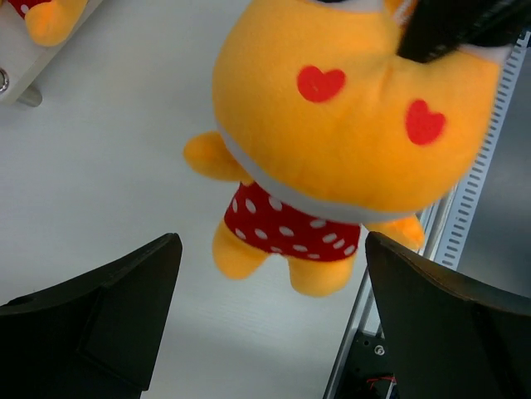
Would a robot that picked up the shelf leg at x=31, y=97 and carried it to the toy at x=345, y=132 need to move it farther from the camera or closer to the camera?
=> closer
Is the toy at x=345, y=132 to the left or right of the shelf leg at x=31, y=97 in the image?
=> right
